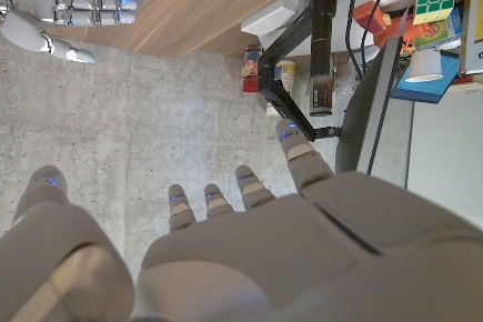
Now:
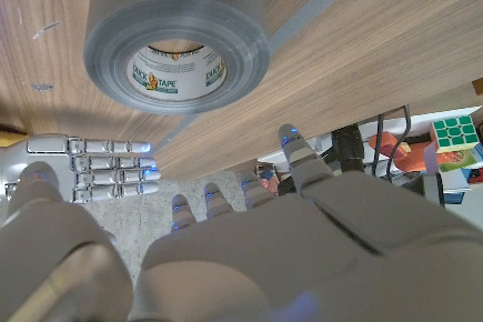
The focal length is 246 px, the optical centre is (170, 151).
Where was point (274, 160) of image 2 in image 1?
[258, 30]
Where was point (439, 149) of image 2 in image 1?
[415, 18]
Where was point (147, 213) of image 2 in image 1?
[135, 87]
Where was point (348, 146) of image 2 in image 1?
[322, 2]
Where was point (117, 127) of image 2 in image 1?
out of view
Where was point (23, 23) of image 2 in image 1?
out of view
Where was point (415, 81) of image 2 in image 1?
out of view
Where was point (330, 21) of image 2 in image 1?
out of view
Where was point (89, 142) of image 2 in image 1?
out of view
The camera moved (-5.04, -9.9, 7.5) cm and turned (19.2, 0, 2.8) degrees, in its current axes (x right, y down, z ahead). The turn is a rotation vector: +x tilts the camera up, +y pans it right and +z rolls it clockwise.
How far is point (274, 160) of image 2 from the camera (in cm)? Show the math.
In image 1: (258, 30)
Lens distortion: small, but non-square pixels can throw off triangulation
Depth by eye ~ 65.8 cm
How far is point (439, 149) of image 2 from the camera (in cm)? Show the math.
In image 1: (415, 18)
Lens distortion: small, but non-square pixels can throw off triangulation
Depth by eye ~ 53.8 cm
